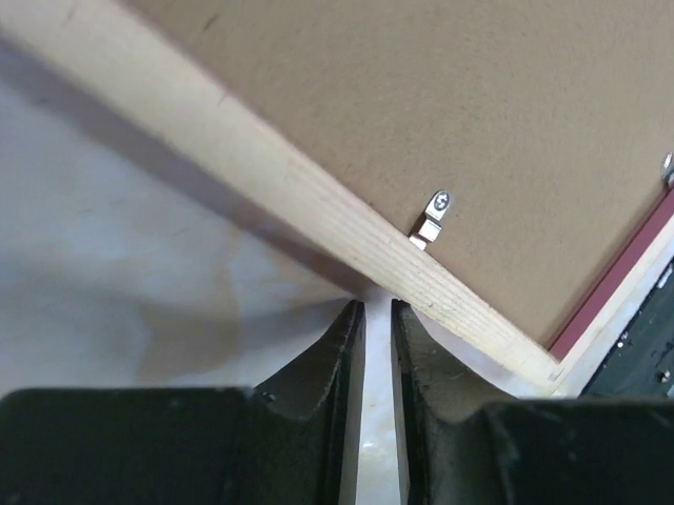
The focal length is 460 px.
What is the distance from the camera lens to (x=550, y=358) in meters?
0.21

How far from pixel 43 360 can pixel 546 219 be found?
0.542ft

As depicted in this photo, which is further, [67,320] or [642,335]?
[642,335]

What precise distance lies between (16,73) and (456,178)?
4.34 inches

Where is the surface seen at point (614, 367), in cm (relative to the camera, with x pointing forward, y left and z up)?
(27.0, -17.4, -7.3)

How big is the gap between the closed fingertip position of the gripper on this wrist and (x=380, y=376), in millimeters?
36

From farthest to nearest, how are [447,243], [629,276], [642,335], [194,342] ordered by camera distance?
[642,335] → [629,276] → [447,243] → [194,342]

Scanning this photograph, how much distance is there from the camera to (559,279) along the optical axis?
0.19 meters

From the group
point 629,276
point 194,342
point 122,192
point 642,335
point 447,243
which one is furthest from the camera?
point 642,335

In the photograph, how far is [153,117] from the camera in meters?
0.10

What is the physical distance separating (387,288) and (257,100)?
7.5 cm

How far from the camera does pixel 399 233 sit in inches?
5.42

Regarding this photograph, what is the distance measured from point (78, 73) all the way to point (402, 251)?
9.3cm

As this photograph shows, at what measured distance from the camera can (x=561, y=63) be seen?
0.14 metres

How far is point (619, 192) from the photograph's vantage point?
184mm

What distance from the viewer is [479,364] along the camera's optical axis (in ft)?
0.65

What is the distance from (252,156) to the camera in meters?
0.11

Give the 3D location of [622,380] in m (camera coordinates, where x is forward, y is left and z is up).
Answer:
(0.282, -0.188, -0.084)

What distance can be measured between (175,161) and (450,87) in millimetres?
76

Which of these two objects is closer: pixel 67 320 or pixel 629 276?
pixel 67 320

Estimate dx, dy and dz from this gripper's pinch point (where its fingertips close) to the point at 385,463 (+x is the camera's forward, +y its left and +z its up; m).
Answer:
(0.049, -0.008, -0.073)

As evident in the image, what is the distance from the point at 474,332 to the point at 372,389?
0.04 m

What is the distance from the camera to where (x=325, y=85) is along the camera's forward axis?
4.39 inches

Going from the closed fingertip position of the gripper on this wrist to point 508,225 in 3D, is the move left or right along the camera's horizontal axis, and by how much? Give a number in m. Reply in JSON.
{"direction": "right", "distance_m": 0.049}

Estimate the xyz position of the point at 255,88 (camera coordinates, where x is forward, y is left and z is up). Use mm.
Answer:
(105, 18, 37)

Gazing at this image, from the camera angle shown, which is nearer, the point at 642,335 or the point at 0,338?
the point at 0,338

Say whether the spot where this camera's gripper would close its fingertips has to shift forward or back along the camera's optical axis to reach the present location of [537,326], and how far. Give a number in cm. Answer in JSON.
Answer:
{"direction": "forward", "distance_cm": 5.2}
